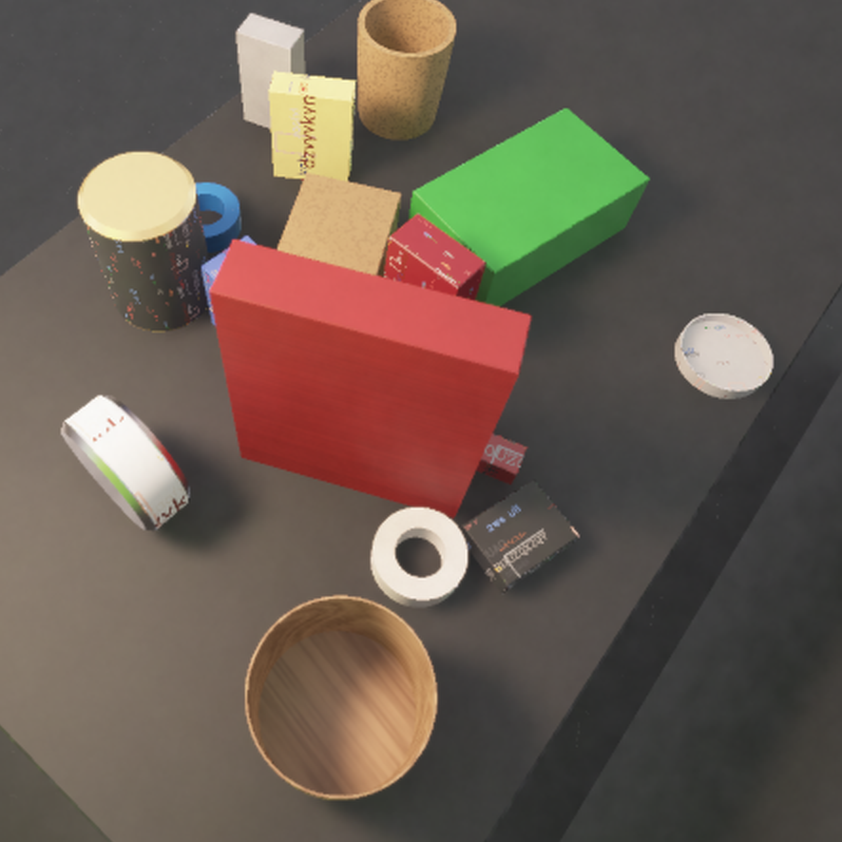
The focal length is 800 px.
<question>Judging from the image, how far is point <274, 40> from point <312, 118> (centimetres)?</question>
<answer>6.9</answer>
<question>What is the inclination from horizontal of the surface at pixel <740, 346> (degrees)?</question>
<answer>0</answer>
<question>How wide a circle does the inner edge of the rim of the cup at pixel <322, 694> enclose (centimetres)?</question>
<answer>9.3</answer>
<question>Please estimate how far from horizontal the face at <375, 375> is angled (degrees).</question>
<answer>90</answer>
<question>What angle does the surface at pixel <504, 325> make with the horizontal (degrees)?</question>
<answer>0</answer>
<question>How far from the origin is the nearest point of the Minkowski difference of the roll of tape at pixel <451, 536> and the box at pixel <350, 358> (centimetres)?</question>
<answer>0.5</answer>
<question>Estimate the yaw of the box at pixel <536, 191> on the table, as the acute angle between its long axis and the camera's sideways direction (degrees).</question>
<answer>39</answer>
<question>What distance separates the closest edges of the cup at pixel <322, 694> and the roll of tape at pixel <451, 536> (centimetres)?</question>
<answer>2.7</answer>
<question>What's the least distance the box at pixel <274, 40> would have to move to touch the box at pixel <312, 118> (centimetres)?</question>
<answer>2.5</answer>
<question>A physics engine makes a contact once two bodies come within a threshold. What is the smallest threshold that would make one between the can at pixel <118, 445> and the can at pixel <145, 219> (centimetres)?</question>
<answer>8.2</answer>
